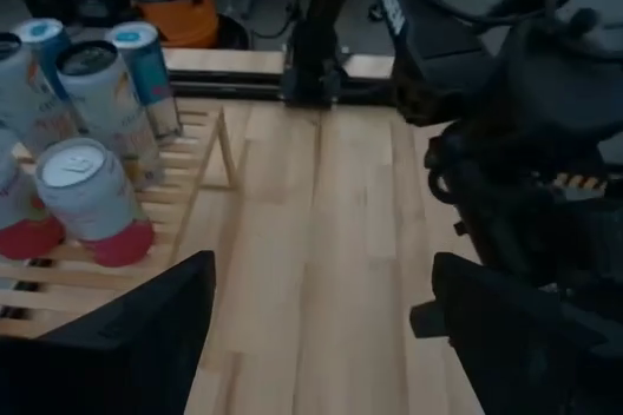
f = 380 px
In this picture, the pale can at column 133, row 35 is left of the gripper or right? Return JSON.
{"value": "left"}
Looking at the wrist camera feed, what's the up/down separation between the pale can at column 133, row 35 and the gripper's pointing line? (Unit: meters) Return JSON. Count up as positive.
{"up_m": 0.088}
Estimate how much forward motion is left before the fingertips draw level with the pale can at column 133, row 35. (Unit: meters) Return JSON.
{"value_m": 0.338}
